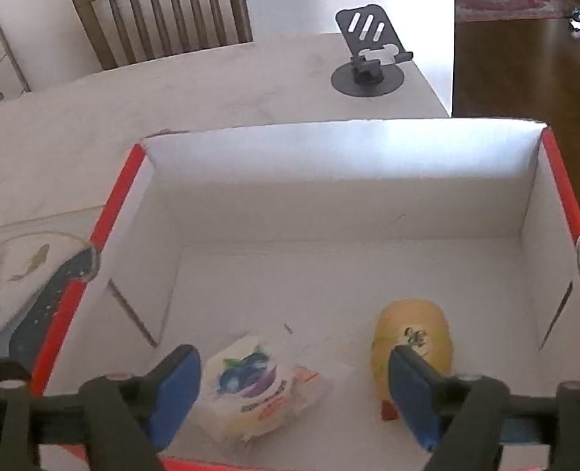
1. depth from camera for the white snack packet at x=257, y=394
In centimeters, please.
26.0 centimetres
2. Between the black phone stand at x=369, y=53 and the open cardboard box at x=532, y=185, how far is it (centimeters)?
24.3 centimetres
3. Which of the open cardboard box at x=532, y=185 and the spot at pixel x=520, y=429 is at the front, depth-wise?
The spot at pixel x=520, y=429
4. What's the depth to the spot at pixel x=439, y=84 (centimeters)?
141.7 centimetres
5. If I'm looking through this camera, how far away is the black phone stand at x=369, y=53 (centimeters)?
47.8 centimetres
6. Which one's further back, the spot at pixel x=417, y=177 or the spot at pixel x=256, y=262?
The spot at pixel x=256, y=262
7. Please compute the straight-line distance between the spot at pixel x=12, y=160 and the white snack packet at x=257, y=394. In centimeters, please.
48.9 centimetres
